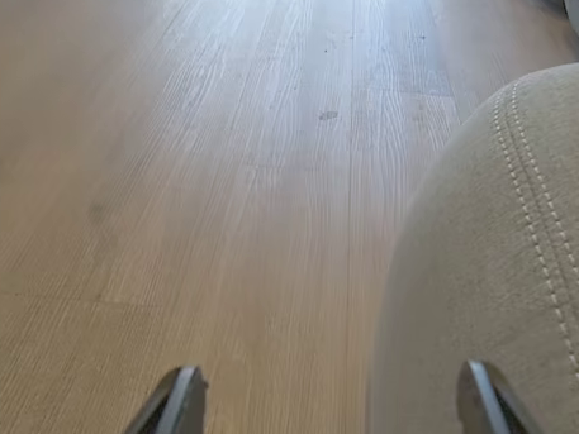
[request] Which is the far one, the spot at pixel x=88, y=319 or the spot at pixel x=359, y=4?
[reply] spot at pixel x=359, y=4
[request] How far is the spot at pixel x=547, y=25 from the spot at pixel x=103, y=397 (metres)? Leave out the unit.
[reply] 1.20
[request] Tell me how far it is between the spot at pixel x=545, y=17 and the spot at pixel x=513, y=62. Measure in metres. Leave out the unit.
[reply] 0.29
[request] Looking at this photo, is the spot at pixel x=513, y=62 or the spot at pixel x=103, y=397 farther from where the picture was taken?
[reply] spot at pixel x=513, y=62
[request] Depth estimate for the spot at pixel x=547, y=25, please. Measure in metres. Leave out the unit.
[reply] 1.33
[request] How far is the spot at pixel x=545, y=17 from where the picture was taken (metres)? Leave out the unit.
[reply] 1.37
